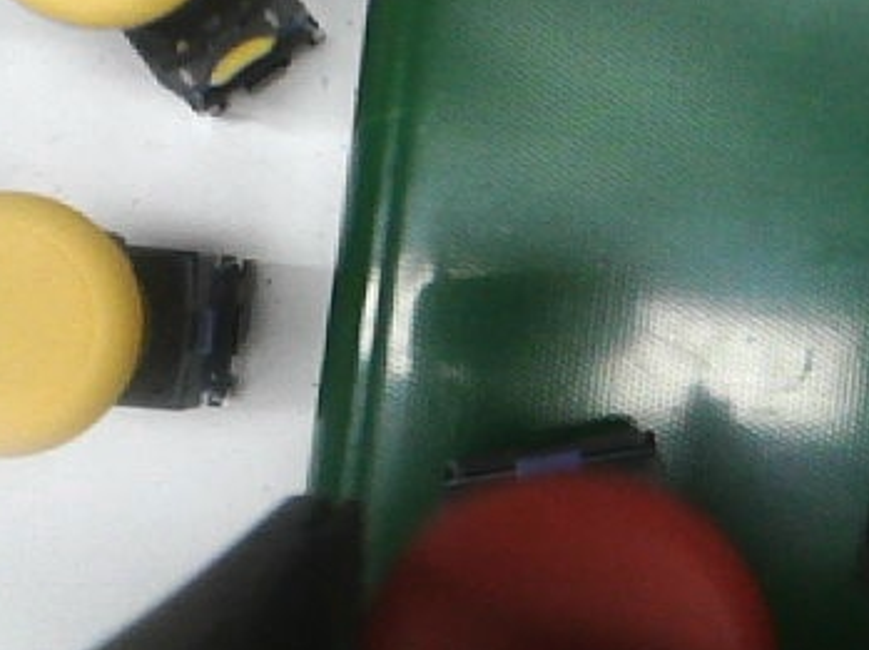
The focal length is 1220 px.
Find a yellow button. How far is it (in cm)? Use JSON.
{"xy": [3, 305], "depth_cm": 17.9}
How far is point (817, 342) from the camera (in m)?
0.190
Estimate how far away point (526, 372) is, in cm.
18.7
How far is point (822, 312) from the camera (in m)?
0.190
